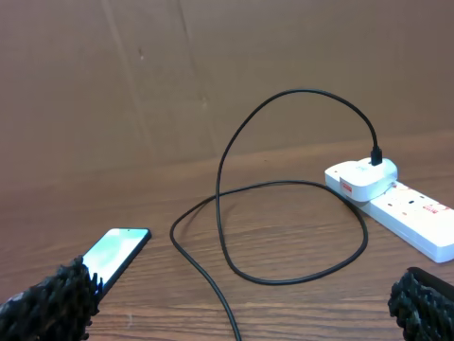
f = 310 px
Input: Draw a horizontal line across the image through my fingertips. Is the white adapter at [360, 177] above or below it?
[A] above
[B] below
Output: [A]
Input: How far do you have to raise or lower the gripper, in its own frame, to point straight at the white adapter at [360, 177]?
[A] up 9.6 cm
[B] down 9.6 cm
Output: [B]
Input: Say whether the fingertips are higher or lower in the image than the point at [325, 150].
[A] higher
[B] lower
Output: [B]
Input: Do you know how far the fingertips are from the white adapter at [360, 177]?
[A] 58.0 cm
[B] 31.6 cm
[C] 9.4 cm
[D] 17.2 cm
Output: [B]
